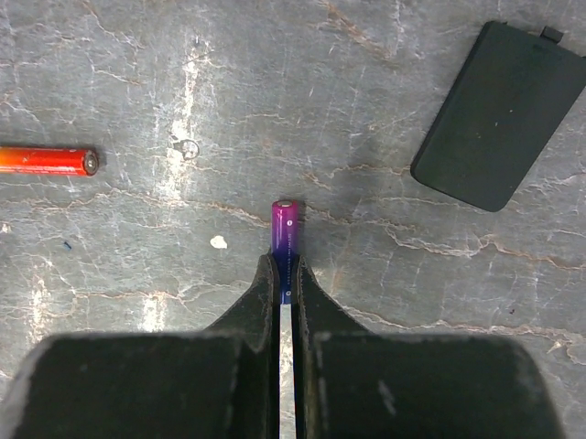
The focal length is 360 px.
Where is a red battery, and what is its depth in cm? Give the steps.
Pixel: (46, 161)
Endpoints: (49, 174), (50, 147)
Apparent size = sqrt((50 - 49)^2 + (174 - 147)^2) = 27 px
Physical size ≈ 1.0 cm
Depth = focal length * physical size / apparent size = 360 * 1.0 / 27 = 13.3 cm
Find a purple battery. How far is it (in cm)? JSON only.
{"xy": [285, 227], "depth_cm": 13.9}
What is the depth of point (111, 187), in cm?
14.8
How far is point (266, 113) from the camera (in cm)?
13.2
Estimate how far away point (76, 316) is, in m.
0.176
